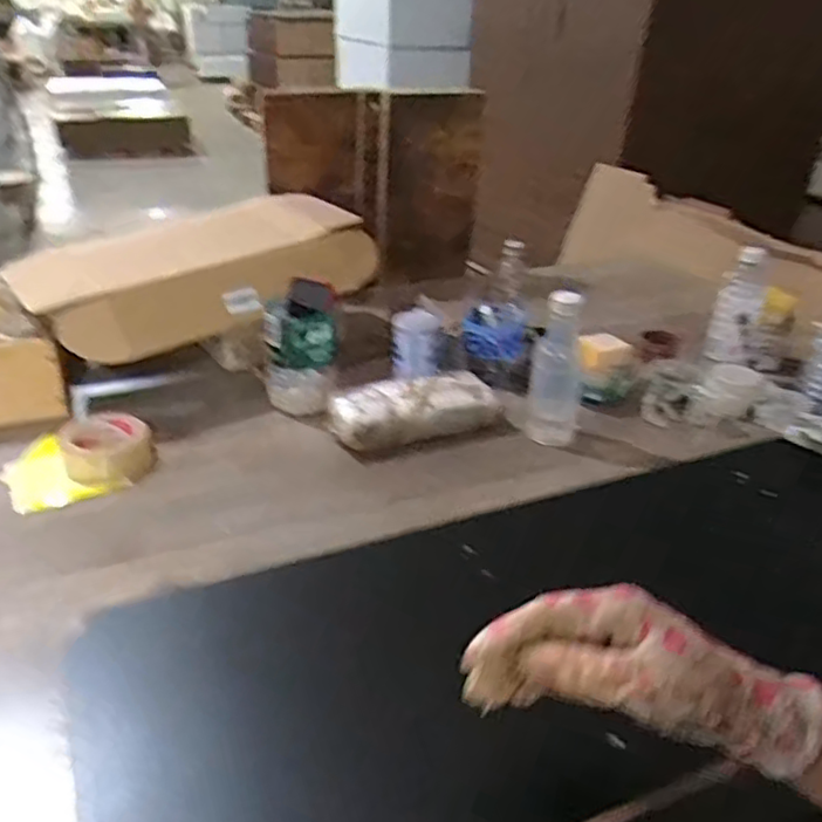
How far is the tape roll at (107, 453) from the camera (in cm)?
96.9
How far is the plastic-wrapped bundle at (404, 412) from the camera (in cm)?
107.2
